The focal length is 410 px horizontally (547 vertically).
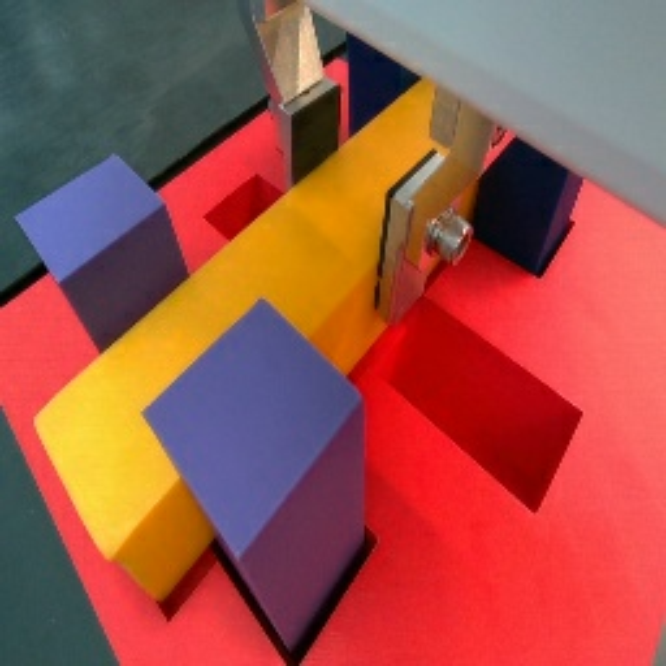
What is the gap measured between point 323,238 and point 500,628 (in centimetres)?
9.3

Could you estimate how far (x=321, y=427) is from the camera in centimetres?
7.1

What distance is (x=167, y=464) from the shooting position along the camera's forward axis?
3.65 inches

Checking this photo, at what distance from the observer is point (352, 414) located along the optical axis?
0.072 metres

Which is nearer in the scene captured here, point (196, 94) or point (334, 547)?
point (334, 547)

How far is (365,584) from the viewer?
0.110 m

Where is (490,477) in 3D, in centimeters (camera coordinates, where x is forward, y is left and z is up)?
(12.2, -5.0, -3.2)

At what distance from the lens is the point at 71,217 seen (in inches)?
4.16

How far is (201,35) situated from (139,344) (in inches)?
11.08

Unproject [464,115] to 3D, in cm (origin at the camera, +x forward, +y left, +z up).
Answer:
(9.4, -3.2, 3.8)

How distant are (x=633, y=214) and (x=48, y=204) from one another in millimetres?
217

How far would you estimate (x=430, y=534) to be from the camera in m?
0.115

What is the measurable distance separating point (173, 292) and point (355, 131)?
4.55 inches

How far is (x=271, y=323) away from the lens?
0.082 metres

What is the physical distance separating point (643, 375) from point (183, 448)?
0.480ft

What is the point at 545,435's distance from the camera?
14.6 cm

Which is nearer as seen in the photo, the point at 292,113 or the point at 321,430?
the point at 321,430

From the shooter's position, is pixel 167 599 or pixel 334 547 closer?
pixel 334 547

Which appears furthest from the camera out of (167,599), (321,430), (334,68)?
(334,68)

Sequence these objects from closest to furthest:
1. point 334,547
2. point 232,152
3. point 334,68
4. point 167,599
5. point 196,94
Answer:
point 334,547 < point 167,599 < point 232,152 < point 334,68 < point 196,94

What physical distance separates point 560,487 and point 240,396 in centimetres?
9.9

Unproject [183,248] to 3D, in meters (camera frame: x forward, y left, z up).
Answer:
(0.184, 0.064, 0.030)

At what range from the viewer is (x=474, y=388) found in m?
0.161
